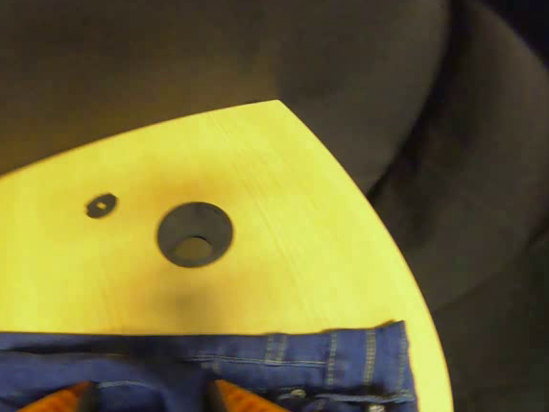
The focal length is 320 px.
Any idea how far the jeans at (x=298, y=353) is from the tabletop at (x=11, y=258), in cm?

24.6 cm.

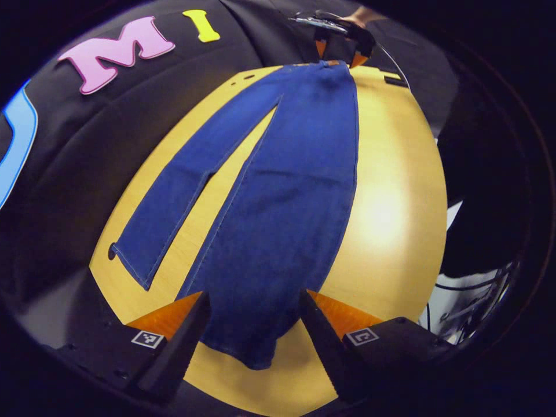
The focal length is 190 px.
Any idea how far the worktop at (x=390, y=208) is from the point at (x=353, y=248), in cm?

8.8 cm.

